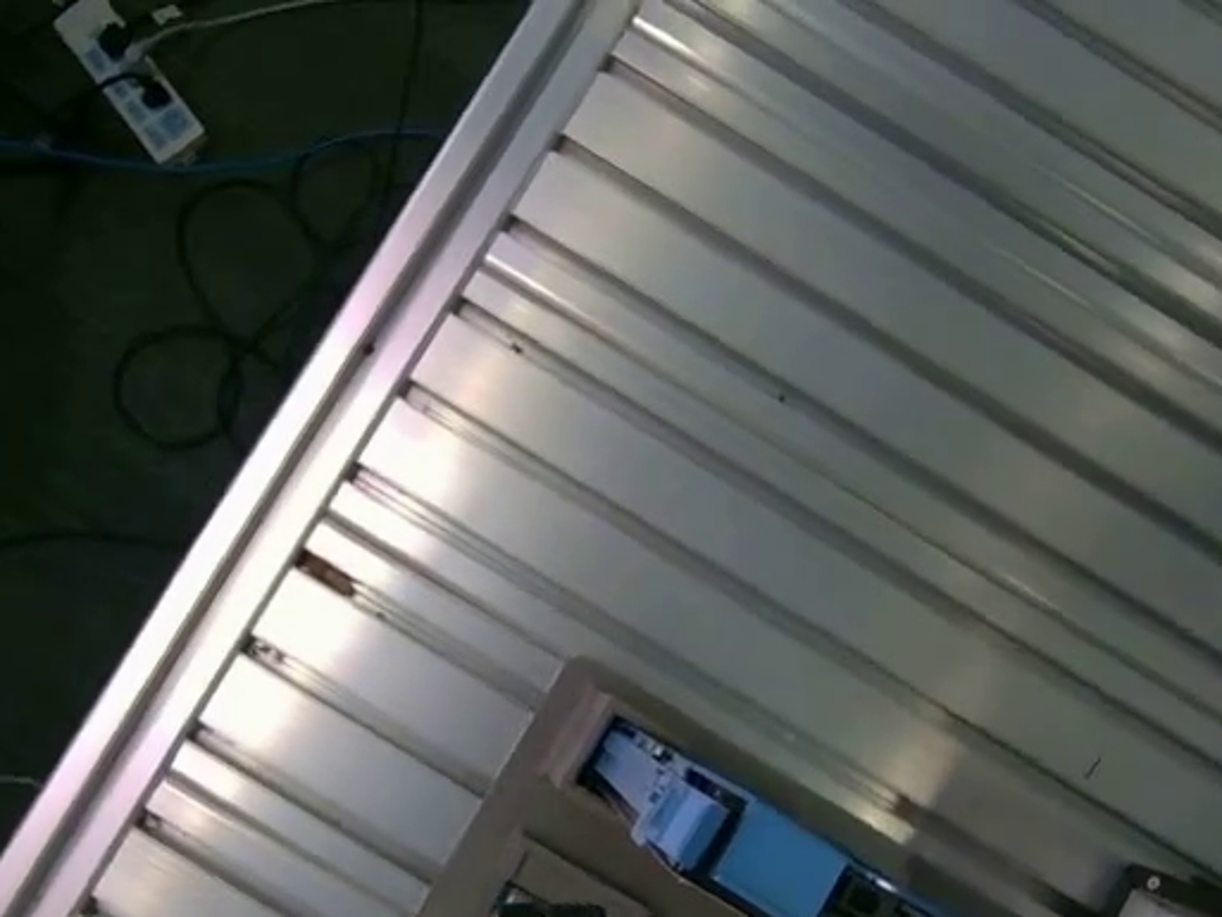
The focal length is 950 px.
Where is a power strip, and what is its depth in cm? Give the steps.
Pixel: (153, 108)
Edge pixels: (109, 98), (154, 64)
Size in pixels = √((154 - 109)² + (98 - 64)²) = 56 px
Real size ≈ 7.4 cm
Distance from the camera = focal length · real size / size in pixels = 950 · 7.4 / 56 = 125.5 cm
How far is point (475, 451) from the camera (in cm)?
38.2
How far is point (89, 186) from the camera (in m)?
1.214
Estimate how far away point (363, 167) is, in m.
1.238
